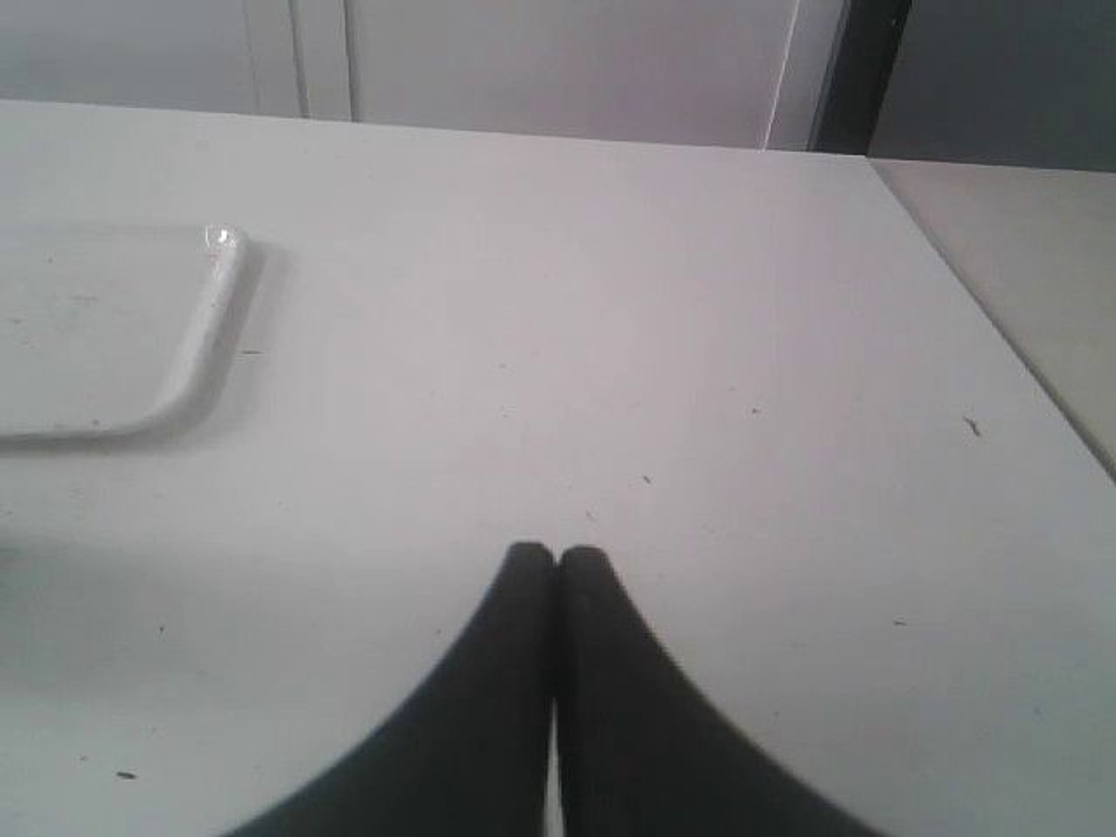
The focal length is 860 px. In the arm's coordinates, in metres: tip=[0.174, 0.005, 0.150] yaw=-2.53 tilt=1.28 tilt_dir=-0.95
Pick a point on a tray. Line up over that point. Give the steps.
Tray: pixel (201, 340)
Going straight down, the gripper lands: below the picture
Gap right in the picture ≈ -0.170 m
Gap up in the picture ≈ 0.277 m
Picture right, in the arm's axes = (cos(yaw), sin(yaw)) = (cos(-2.53), sin(-2.53)) = (-0.819, -0.574)
Picture up, in the arm's axes = (-sin(yaw), cos(yaw)) = (0.574, -0.819)
Move = gap right × picture right + gap up × picture up = -0.170 × (-0.819, -0.574) + 0.277 × (0.574, -0.819) = (0.298, -0.129) m
Goal = tip + move = (0.174, 0.005) + (0.298, -0.129) = (0.472, -0.124) m
Length of the move = √(0.298² + (-0.129)²) = 0.325 m
Lined up before the move (within 0.02 m)? 0.325 ≥ 0.02, so no
